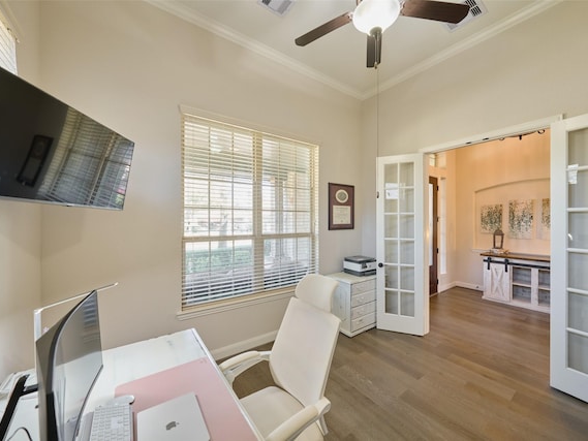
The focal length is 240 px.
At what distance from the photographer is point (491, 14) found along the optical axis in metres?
2.22

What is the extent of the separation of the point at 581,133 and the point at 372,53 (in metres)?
1.87

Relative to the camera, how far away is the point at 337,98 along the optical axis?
11.5 feet

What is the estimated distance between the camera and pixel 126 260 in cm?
211

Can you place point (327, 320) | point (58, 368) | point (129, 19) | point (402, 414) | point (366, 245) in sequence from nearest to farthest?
point (58, 368) < point (327, 320) < point (402, 414) < point (129, 19) < point (366, 245)

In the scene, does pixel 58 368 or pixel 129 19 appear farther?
pixel 129 19

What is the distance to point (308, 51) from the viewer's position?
2.81 m

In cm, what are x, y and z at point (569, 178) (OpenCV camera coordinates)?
(231, -35, 187)

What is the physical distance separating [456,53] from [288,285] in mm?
3377

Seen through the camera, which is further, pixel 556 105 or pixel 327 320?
pixel 556 105

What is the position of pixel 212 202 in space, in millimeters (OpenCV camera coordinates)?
(-824, -179, 2532)

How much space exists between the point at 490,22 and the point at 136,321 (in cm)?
437

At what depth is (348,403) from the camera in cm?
190

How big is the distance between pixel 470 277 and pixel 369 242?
284cm

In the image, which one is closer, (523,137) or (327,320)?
(327,320)

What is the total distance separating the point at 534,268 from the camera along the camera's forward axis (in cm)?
364

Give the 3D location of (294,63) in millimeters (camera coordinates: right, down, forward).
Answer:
(18, -1949, 2998)

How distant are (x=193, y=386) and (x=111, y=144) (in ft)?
4.64

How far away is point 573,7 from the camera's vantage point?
1.92m

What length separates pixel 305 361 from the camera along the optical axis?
1.30 meters

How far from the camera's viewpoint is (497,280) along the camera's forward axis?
401 cm

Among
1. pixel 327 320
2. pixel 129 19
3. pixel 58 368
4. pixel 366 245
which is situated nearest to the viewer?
pixel 58 368

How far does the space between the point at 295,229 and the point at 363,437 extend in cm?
207
